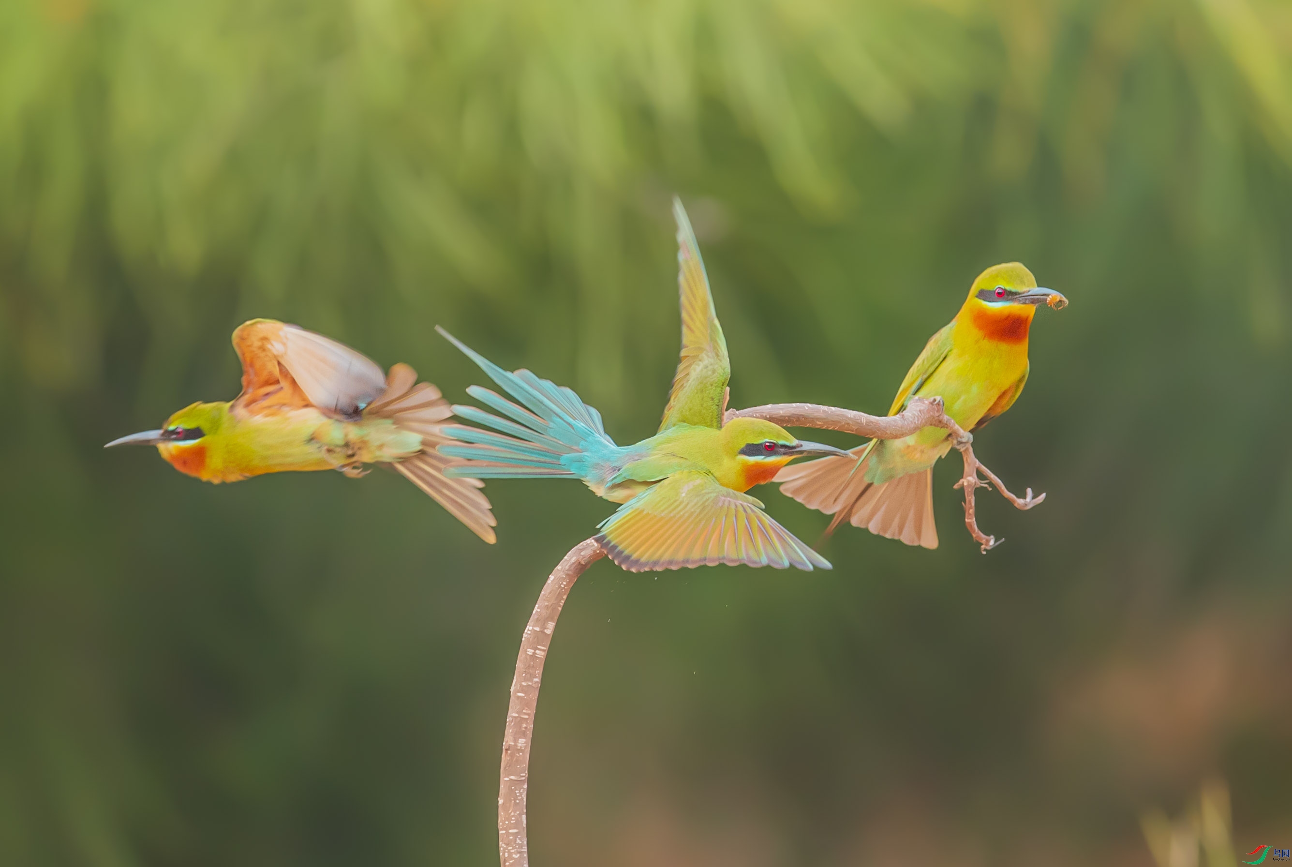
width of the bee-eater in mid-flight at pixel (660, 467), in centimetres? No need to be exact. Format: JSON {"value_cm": 24}
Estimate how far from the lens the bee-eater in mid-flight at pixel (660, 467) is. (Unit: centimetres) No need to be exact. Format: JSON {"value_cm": 101}
